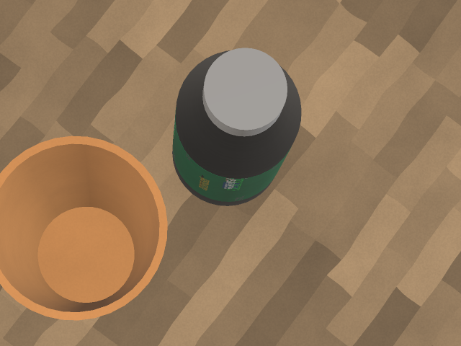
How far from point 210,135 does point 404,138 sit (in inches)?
5.79

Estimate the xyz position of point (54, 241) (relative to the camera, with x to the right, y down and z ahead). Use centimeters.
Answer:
(-7.7, 3.0, 66.4)

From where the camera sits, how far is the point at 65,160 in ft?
1.932

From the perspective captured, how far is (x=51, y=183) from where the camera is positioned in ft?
2.014

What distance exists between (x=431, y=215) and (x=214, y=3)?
0.449 ft

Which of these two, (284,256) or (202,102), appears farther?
(284,256)

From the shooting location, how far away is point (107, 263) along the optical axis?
2.178 feet

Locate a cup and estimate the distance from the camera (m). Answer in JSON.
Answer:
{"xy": [78, 228], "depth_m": 0.666}

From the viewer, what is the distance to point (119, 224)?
26.25 inches

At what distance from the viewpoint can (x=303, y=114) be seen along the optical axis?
68.3 cm

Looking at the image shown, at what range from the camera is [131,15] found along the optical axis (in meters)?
0.685

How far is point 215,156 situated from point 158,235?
0.121 feet

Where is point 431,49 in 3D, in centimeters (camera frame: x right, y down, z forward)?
(9.2, -5.6, 69.0)

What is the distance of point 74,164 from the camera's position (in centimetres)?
59.7

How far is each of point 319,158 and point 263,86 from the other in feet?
0.466

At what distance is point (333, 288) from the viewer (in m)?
0.672

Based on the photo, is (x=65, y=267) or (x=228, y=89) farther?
(x=65, y=267)
